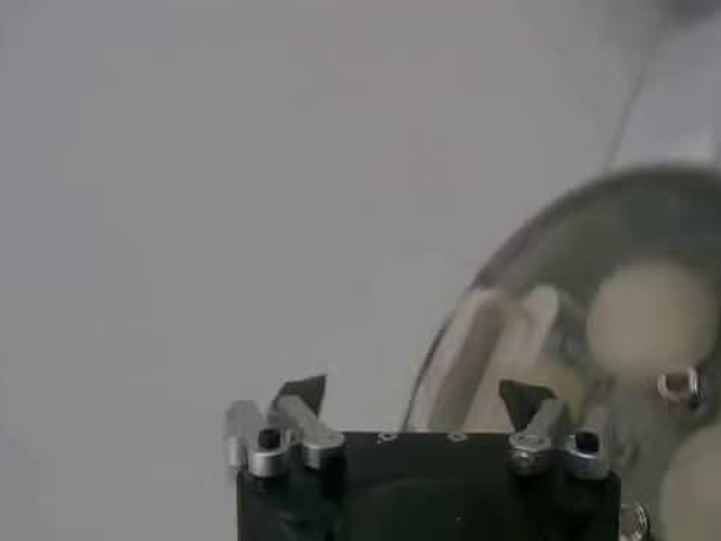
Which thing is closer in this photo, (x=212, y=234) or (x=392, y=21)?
(x=212, y=234)

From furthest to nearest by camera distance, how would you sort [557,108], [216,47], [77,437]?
[557,108] > [216,47] > [77,437]

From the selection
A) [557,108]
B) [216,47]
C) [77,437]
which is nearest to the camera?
[77,437]

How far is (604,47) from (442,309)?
423mm

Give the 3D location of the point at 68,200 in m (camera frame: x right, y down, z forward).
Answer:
(-0.287, -0.069, 0.490)

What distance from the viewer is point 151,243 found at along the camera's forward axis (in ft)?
1.65

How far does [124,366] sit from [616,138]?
2.227 ft

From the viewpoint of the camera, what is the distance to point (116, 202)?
0.50m

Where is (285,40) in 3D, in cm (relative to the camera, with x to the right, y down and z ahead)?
(-8.0, -24.8, 52.7)

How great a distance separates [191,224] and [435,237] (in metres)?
0.28

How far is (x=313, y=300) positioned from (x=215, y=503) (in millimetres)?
235

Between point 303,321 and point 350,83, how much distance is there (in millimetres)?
272

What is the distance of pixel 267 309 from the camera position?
532 millimetres

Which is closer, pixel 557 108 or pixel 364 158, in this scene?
pixel 364 158

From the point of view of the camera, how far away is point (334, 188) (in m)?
0.55

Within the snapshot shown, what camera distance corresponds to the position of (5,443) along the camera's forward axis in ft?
1.52

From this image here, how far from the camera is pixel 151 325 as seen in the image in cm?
50.0

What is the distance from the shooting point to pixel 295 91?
0.53m

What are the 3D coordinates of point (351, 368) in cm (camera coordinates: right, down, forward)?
(-0.9, 11.3, 56.0)

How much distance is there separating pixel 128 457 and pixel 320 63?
0.46 meters

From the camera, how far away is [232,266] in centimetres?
52.0

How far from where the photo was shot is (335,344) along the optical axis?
1.818ft
